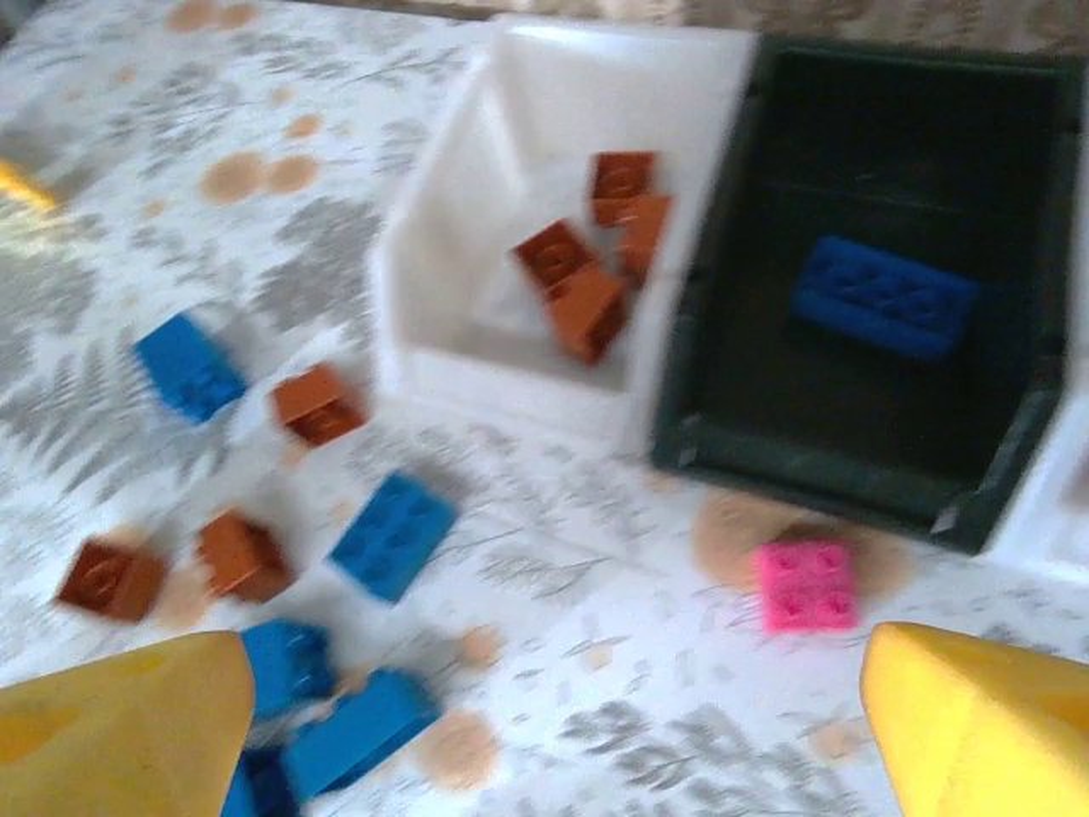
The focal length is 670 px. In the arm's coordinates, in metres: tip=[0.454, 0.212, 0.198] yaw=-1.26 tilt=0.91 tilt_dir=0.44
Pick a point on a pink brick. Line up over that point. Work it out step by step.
Pink brick: pixel (809, 584)
Spot straight below the gripper: (635, 706)
Offset right in the picture ≈ 0.067 m
Offset up in the picture ≈ 0.037 m
Picture right, in the arm's axes = (cos(yaw), sin(yaw)) = (cos(-1.26), sin(-1.26)) = (0.306, -0.952)
Picture up, in the arm's axes = (-sin(yaw), cos(yaw)) = (0.952, 0.306)
Move = offset right × picture right + offset up × picture up = 0.067 × (0.306, -0.952) + 0.037 × (0.952, 0.306) = (0.056, -0.052) m
New position = tip + move = (0.454, 0.212) + (0.056, -0.052) = (0.510, 0.160) m
Distance to move = √(0.056² + (-0.052)²) = 0.076 m
Already lined up (within 0.02 m)? 0.076 ≥ 0.02, so no
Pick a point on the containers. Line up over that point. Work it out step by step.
Containers: pixel (513, 388)
Spot straight below the gripper: (635, 706)
Offset right in the picture ≈ -0.038 m
Offset up in the picture ≈ 0.116 m
Picture right, in the arm's axes = (cos(yaw), sin(yaw)) = (cos(-1.26), sin(-1.26)) = (0.306, -0.952)
Picture up, in the arm's axes = (-sin(yaw), cos(yaw)) = (0.952, 0.306)
Move = offset right × picture right + offset up × picture up = -0.038 × (0.306, -0.952) + 0.116 × (0.952, 0.306) = (0.099, 0.072) m
New position = tip + move = (0.454, 0.212) + (0.099, 0.072) = (0.553, 0.284) m
Distance to move = √(0.099² + 0.072²) = 0.122 m
Already lined up (within 0.02 m)? 0.122 ≥ 0.02, so no
